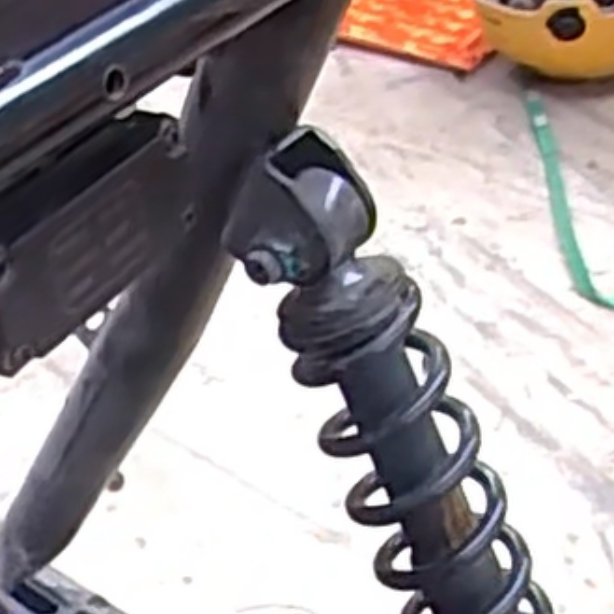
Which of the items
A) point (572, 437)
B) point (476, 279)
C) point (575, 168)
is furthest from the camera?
point (575, 168)

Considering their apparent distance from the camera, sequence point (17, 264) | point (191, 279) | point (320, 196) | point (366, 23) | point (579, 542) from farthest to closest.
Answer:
1. point (366, 23)
2. point (579, 542)
3. point (191, 279)
4. point (320, 196)
5. point (17, 264)

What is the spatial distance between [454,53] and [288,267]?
4.260 feet

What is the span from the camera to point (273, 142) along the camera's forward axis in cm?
33.2

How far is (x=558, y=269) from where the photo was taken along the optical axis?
122.4 cm

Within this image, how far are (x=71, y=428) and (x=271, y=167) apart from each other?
178 millimetres

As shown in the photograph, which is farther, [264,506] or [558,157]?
[558,157]

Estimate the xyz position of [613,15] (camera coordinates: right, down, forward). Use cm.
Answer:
(35.8, -34.1, 141.5)

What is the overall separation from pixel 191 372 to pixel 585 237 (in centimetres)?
45.6

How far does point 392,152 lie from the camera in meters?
1.404

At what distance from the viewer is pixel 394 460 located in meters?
0.350

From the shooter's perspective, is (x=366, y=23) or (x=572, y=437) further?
(x=366, y=23)

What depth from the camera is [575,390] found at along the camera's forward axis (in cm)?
107.9

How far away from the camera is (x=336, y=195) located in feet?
1.128

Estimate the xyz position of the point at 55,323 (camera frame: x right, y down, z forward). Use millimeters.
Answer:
(-47, 3, 226)

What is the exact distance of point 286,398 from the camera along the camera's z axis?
3.498 feet

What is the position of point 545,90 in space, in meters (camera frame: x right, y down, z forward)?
(0.294, -0.267, 1.490)

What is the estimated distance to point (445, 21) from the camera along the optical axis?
1610 millimetres

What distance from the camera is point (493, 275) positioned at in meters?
1.216

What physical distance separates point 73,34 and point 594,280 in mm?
1065

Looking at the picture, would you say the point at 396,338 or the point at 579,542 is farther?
the point at 579,542

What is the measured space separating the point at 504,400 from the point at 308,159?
751 millimetres

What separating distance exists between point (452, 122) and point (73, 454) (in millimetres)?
1052
